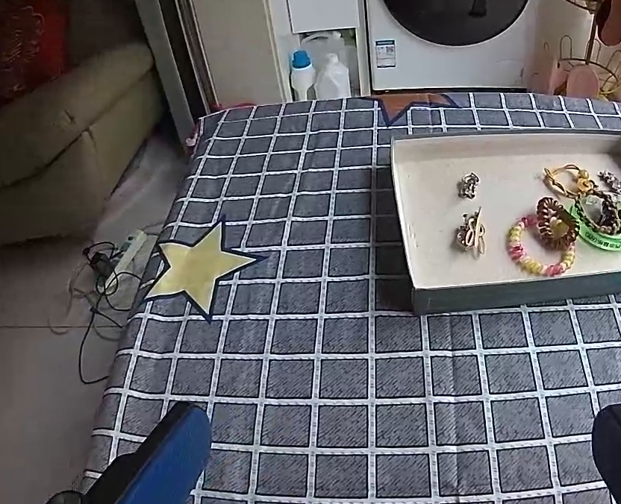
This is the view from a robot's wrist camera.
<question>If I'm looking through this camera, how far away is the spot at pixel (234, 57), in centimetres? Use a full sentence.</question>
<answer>Relative to the camera, the spot at pixel (234, 57) sits at a depth of 122.7 cm.</answer>
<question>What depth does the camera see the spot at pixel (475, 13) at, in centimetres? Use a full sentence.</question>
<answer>Seen from the camera, the spot at pixel (475, 13) lies at a depth of 129.5 cm.</answer>
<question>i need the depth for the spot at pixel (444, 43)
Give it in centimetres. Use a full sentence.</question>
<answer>In camera coordinates, the spot at pixel (444, 43) has a depth of 141.2 cm.</answer>
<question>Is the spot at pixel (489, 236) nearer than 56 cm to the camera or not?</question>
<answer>Yes.</answer>
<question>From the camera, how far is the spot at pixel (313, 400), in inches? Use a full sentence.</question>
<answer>In this image, the depth of the spot at pixel (313, 400) is roughly 13.3 in.</answer>
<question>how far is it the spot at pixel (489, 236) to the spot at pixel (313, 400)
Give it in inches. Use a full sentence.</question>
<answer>The straight-line distance between the spot at pixel (489, 236) and the spot at pixel (313, 400) is 8.7 in.</answer>
